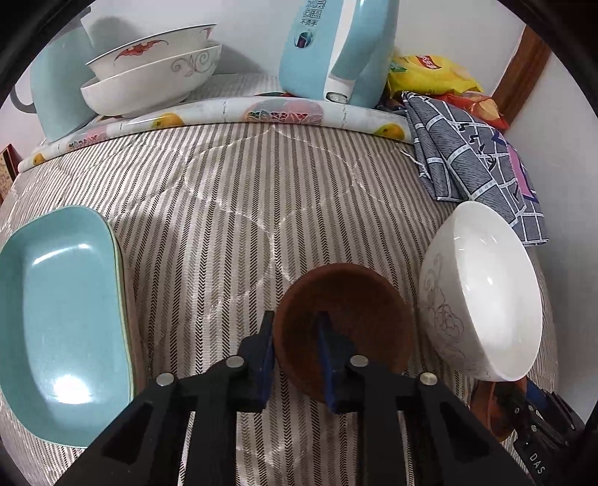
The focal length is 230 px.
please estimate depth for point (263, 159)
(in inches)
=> 7.3 inches
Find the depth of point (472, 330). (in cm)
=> 7.8 centimeters
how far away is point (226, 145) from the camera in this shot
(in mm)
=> 188 millimeters
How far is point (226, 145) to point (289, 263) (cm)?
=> 13.1 centimeters
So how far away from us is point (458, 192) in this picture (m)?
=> 0.189 meters
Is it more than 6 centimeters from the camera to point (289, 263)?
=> Yes
